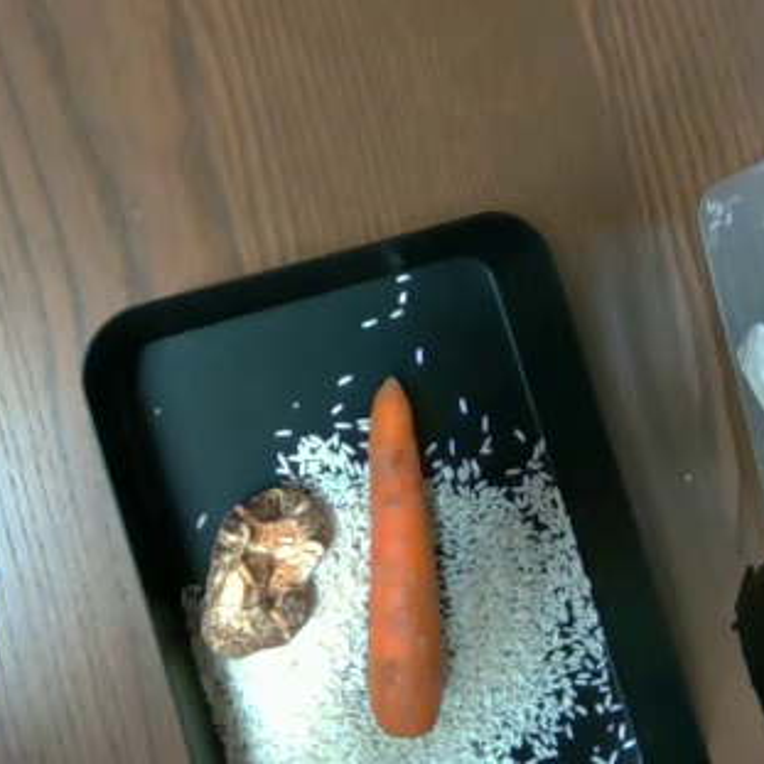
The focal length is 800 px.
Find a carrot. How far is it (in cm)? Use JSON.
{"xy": [406, 662], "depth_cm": 30.0}
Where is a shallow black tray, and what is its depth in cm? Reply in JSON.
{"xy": [239, 350], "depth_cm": 32.6}
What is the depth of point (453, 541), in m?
0.337
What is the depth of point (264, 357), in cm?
32.8
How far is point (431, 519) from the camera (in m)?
0.335
